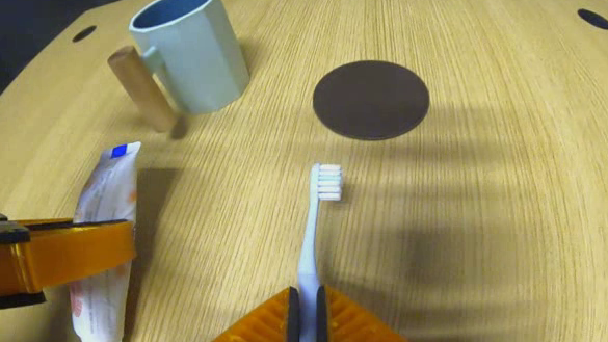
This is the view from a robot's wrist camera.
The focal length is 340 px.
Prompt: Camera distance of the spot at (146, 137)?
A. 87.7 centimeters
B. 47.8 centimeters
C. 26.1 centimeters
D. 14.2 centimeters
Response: C

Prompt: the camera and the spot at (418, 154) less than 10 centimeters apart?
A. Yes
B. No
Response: B

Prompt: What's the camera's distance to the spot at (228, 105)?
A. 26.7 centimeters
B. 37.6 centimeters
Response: A

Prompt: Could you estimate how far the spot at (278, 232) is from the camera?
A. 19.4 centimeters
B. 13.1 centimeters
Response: A

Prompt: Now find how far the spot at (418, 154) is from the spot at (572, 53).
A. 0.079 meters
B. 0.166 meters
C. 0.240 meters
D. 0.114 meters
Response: C

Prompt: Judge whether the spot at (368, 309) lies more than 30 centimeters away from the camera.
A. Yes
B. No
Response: B

